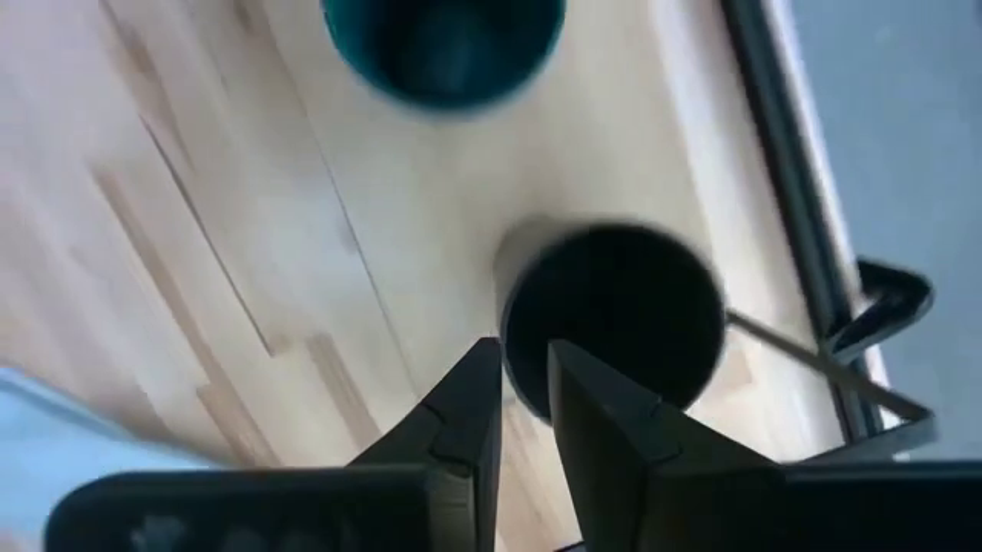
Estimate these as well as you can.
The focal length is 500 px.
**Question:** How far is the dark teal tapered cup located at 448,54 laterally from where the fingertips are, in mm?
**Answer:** left: 33 millimetres

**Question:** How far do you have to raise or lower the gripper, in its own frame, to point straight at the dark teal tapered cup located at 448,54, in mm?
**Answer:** up: 72 millimetres

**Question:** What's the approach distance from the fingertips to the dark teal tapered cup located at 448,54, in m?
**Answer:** 0.200 metres

